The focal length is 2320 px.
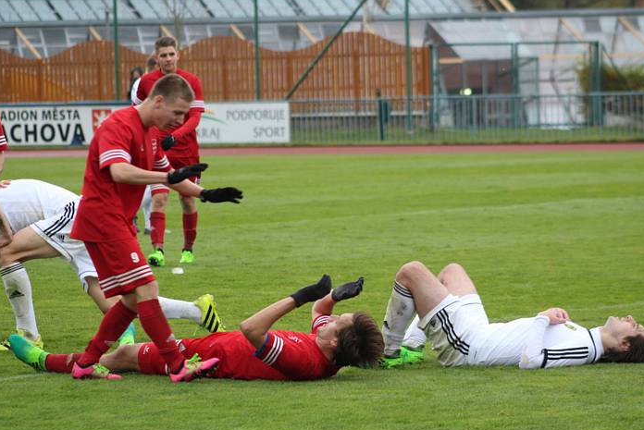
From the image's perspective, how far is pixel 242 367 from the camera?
13.5 metres

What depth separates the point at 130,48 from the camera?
7790 centimetres

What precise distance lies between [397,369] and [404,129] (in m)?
51.9

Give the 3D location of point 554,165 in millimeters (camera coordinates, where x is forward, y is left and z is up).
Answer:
(48093, -4825, 1017)

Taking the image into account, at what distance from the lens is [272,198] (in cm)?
3666

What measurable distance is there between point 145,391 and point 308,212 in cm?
1971

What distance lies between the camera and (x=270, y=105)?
6253 cm

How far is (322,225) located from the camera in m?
29.6

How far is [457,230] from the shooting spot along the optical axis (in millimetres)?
28459

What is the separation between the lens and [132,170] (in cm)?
1274

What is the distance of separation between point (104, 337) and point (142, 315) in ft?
1.48

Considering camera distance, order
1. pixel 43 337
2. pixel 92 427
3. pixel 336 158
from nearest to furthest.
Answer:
pixel 92 427 < pixel 43 337 < pixel 336 158

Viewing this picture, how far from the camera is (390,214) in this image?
32151 mm

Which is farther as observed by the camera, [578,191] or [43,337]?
[578,191]

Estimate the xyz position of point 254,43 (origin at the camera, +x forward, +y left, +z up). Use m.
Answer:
(72.63, 2.10, 5.36)

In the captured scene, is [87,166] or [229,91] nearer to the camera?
[87,166]

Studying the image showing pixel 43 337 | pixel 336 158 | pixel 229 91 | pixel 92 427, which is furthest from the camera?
pixel 229 91

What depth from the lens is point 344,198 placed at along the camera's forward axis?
119 ft

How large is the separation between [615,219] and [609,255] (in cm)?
616

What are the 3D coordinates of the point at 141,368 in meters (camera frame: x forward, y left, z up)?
(13.95, 1.09, -0.92)

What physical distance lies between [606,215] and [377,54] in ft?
138

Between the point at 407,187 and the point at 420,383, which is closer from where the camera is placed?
the point at 420,383

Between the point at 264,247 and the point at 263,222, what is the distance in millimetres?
4806
